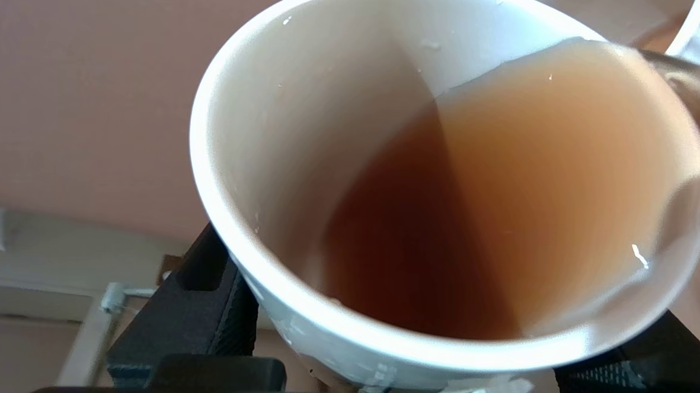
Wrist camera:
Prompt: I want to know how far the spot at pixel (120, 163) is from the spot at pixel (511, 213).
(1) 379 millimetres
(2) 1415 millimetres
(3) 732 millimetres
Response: 1

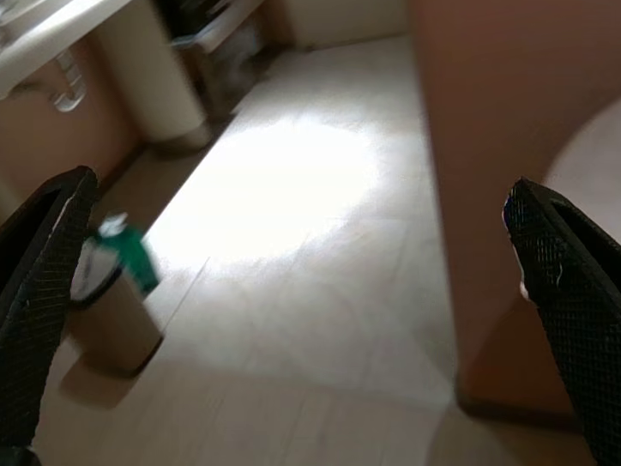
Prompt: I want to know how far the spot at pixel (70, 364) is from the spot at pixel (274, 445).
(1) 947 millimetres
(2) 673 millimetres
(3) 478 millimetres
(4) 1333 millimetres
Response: 2

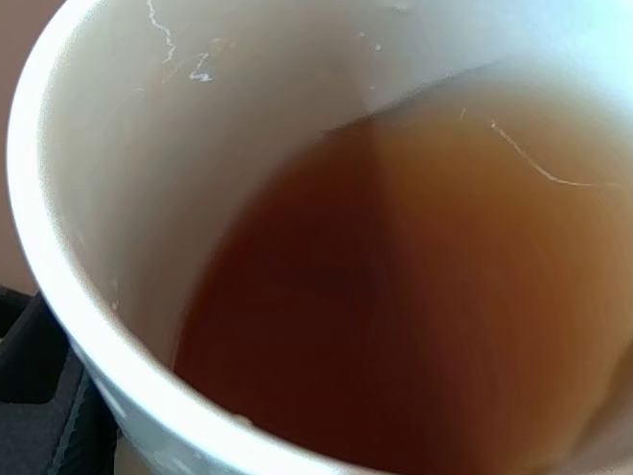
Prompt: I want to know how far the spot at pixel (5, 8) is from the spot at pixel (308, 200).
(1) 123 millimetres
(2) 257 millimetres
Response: 2

